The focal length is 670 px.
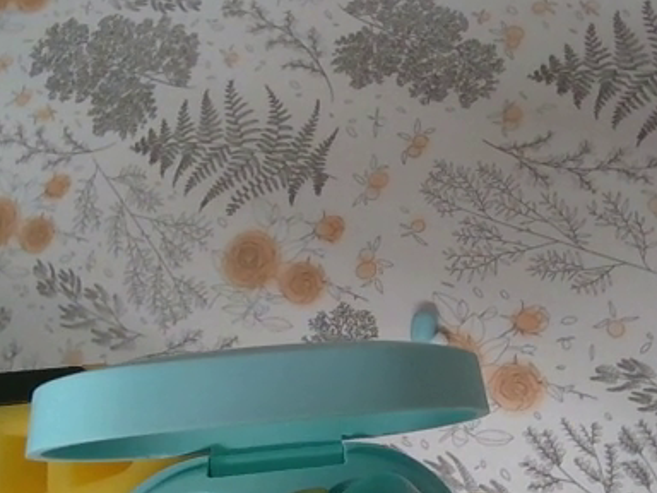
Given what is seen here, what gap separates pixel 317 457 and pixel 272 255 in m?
0.343

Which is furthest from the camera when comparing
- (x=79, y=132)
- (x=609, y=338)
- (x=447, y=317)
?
(x=79, y=132)

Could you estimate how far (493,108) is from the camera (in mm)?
427

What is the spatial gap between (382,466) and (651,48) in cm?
39.3

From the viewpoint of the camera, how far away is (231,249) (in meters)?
0.456

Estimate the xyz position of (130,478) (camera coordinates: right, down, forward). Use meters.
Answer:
(-0.033, 0.038, 0.112)

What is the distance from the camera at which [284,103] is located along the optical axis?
479mm

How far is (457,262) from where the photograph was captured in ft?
1.321

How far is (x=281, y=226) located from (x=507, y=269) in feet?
0.496

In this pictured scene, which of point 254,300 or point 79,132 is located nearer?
point 254,300

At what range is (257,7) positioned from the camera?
0.514 m

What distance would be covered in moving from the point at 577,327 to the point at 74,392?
0.339m

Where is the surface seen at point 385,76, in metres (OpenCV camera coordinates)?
(0.040, -0.116, 0.460)

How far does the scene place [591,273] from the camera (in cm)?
37.5

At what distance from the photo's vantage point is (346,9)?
488 millimetres

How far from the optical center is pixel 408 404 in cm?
7.4

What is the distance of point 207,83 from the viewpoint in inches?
19.92

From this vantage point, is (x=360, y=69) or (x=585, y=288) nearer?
(x=585, y=288)

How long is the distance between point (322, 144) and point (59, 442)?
15.49 inches

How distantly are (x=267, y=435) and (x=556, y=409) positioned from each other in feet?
0.962

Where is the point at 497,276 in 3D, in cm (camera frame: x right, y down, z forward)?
(10.1, 1.8, 39.2)

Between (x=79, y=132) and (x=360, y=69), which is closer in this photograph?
(x=360, y=69)

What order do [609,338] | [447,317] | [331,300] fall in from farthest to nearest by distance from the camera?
[331,300]
[447,317]
[609,338]
